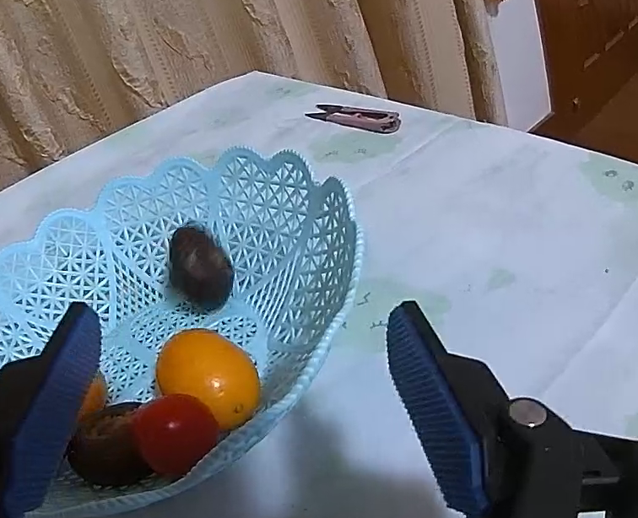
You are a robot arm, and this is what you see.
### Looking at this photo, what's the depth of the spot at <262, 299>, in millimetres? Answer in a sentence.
Measured from the camera, the spot at <262, 299> is 251 mm away.

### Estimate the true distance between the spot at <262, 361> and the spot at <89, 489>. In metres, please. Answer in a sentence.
The estimated distance from the spot at <89, 489> to the spot at <262, 361> is 0.092 m.

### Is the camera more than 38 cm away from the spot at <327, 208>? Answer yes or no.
No.

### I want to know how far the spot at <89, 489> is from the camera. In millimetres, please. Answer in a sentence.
The spot at <89, 489> has a depth from the camera of 166 mm.

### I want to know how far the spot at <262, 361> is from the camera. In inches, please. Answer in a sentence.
The camera is separated from the spot at <262, 361> by 8.8 in.

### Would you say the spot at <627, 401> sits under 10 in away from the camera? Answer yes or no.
Yes.

